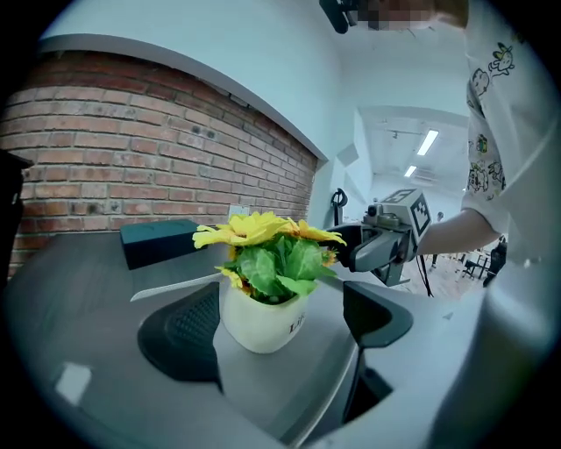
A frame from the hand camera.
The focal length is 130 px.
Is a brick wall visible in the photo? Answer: Yes, it is.
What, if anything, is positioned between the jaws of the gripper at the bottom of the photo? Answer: A white flower pot
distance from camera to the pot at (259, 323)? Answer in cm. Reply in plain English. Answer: It's roughly 11.8 centimeters from the lens.
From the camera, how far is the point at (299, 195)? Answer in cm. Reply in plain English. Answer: Maybe 117.1 centimeters.
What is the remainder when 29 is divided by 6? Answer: The remainder when 29 is divided by 6 is 5.
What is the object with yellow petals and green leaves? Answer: A potted flower plant
